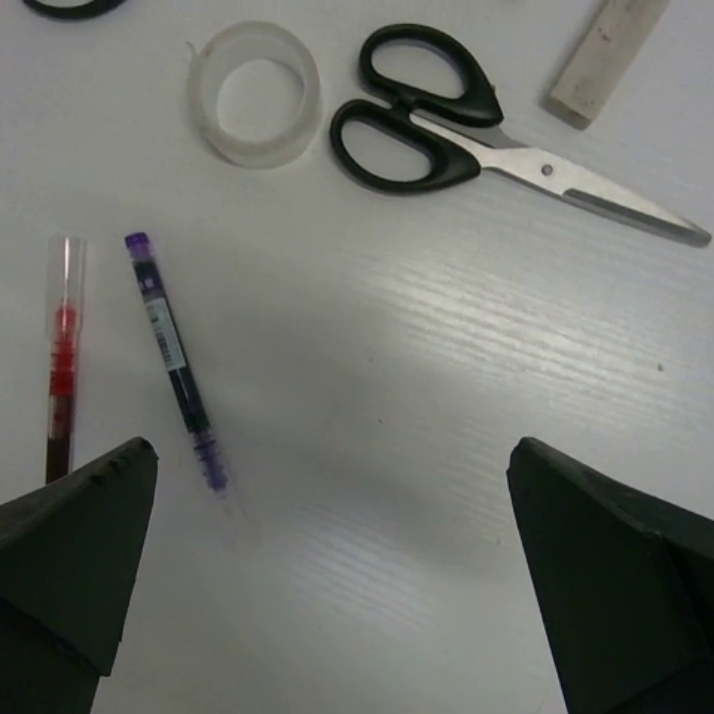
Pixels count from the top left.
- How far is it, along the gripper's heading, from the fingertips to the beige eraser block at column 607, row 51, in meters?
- For the fingertips to be even with the beige eraser block at column 607, row 51, the arm must advance 0.15 meters.
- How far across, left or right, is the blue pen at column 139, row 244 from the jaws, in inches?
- The lateral move that lines the hand up with the blue pen at column 139, row 244 is 3 inches to the left.
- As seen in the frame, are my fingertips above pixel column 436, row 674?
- Yes.
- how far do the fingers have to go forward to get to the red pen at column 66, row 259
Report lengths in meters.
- Counting only the direction the gripper points, the red pen at column 66, row 259 is ahead of the jaw tips by 0.11 meters.
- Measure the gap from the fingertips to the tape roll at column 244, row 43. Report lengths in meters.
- The tape roll at column 244, row 43 sits 0.17 meters from the gripper's fingertips.
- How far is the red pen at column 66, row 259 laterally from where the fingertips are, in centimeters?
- The lateral offset of the red pen at column 66, row 259 from the gripper fingertips is 11 centimeters to the left.
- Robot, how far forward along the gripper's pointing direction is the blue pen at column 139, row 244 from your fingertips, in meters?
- The gripper's remaining advance to be level with the blue pen at column 139, row 244 is 0.11 meters.
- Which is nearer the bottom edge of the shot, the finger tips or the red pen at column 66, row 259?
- The finger tips are closer to the bottom edge than the red pen at column 66, row 259.
